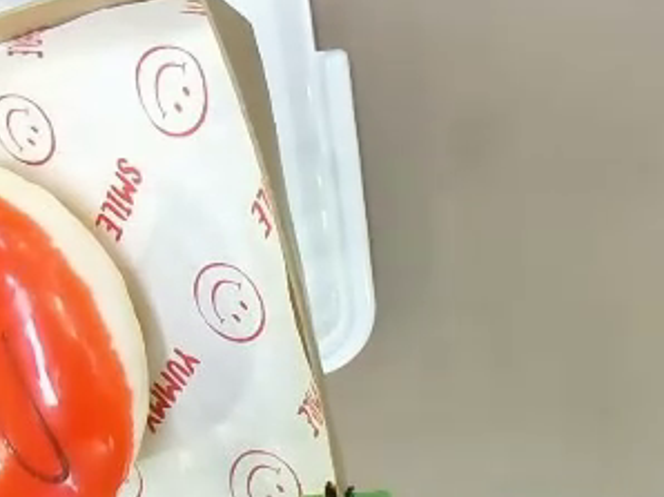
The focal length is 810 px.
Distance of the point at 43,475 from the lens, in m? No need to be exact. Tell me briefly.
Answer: In camera coordinates, the point at 43,475 has a depth of 0.15 meters.
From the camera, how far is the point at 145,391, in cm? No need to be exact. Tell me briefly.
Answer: The camera is separated from the point at 145,391 by 16 centimeters.
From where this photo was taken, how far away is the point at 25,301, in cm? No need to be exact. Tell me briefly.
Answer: The camera is separated from the point at 25,301 by 14 centimeters.
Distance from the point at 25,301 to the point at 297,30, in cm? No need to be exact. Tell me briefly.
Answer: The straight-line distance between the point at 297,30 and the point at 25,301 is 28 centimeters.
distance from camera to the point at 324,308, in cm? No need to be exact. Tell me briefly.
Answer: From where the picture was taken, the point at 324,308 is about 44 centimeters away.
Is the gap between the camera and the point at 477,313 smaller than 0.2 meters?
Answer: No
